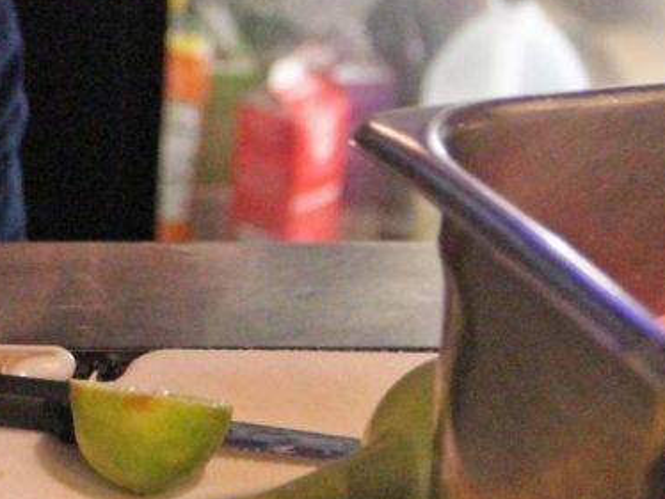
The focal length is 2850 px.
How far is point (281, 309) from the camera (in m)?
1.027
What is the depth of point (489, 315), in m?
0.755
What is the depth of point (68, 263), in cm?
106.2
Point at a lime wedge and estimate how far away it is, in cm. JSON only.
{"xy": [144, 434], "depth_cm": 86.3}
